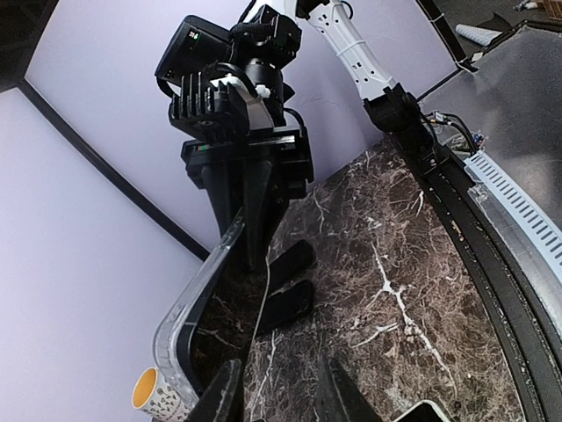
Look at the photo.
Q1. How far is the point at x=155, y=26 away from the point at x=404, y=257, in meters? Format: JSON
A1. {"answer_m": 0.775}

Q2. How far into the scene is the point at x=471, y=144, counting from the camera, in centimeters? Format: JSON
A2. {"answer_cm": 44.2}

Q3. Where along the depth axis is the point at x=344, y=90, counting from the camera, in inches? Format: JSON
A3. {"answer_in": 27.8}

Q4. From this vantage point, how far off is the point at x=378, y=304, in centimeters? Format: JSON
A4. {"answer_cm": 39.0}

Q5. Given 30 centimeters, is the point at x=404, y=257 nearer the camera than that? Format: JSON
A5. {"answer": false}

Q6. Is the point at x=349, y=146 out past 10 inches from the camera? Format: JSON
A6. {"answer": true}

